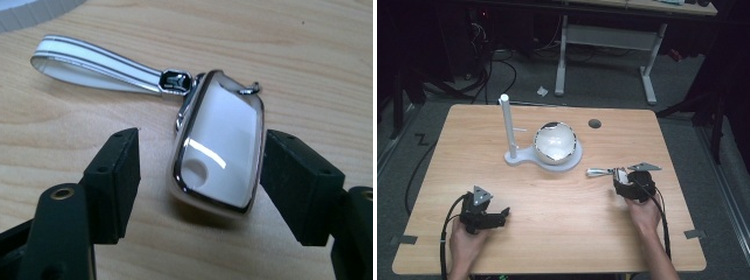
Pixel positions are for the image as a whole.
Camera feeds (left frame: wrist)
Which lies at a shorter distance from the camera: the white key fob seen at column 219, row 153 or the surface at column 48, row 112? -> The white key fob seen at column 219, row 153
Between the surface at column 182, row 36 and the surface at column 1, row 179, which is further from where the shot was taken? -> The surface at column 182, row 36
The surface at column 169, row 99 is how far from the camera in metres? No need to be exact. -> 0.15 meters
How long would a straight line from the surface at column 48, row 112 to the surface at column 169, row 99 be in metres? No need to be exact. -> 0.07 meters
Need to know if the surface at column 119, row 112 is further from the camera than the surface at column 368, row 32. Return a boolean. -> False
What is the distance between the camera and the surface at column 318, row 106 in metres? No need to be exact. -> 0.15 meters
